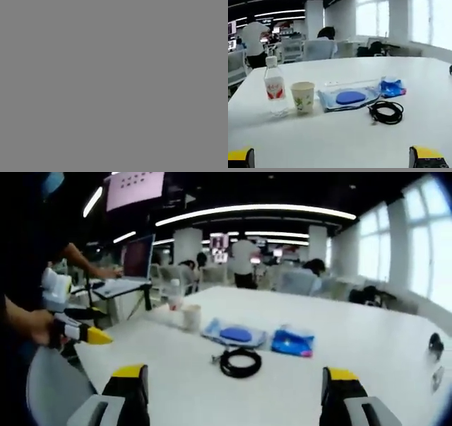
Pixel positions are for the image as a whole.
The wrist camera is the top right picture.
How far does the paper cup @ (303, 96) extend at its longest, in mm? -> about 102mm
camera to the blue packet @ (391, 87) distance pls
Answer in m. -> about 0.535m
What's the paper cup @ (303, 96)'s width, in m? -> about 0.060m
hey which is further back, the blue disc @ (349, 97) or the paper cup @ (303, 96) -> the blue disc
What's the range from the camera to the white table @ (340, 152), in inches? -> about 10.6in
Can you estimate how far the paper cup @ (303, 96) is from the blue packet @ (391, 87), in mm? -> about 365mm
